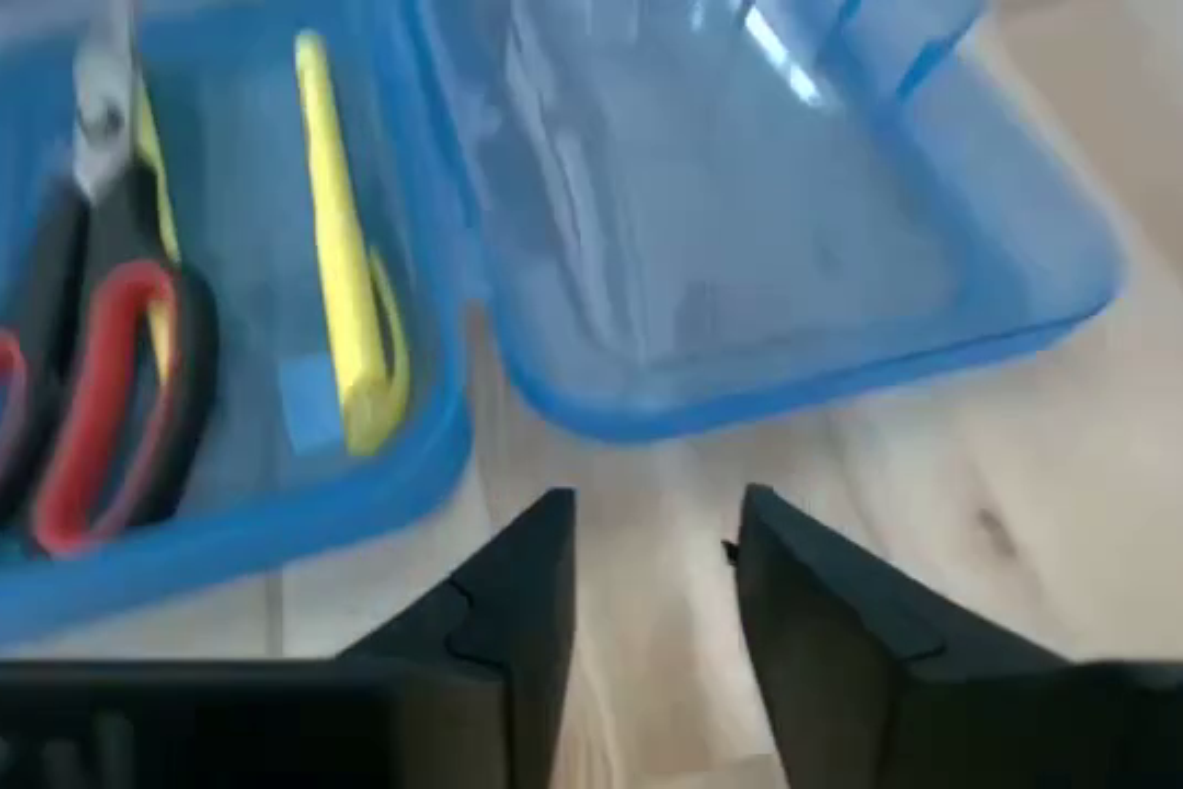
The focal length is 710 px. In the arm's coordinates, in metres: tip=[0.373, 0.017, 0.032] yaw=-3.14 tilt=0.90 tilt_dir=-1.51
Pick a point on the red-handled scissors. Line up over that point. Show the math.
Red-handled scissors: at (58, 349)
Spot straight below the gripper: (655, 588)
Gap right in the image ≈ -0.132 m
Gap up in the image ≈ 0.049 m
Image right, in the arm's axes = (cos(yaw), sin(yaw)) = (cos(-3.14), sin(-3.14)) = (-1.000, -0.002)
Image up, in the arm's axes = (-sin(yaw), cos(yaw)) = (0.002, -1.000)
Move = gap right * image right + gap up * image up = -0.132 * (-1.000, -0.002) + 0.049 * (0.002, -1.000) = (0.132, -0.049) m
Goal = tip + move = (0.373, 0.017) + (0.132, -0.049) = (0.505, -0.032) m
Distance to move = sqrt(0.132^2 + (-0.049)^2) = 0.141 m
Lined up before the move (within 0.02 m)? 0.141 >= 0.02, so no
